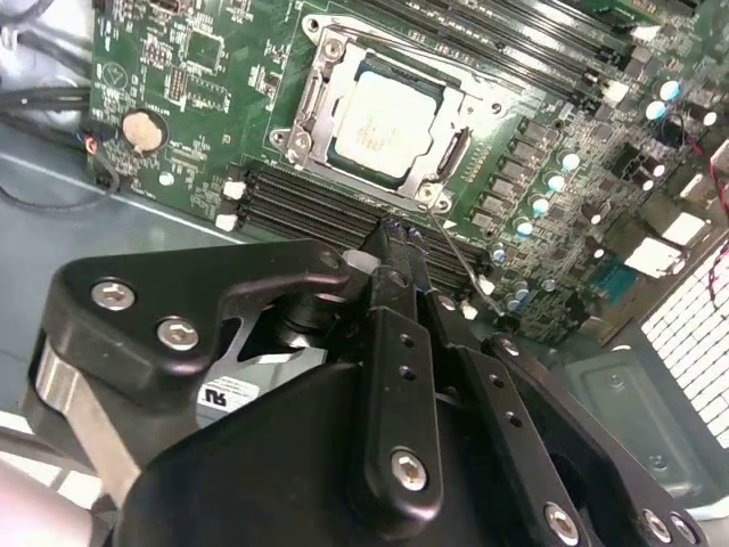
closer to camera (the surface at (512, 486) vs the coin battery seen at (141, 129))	the surface at (512, 486)
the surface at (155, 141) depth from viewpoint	233 mm
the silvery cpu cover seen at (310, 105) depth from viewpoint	217 mm
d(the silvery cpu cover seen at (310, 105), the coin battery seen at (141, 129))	89 mm
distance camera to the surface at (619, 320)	250 mm
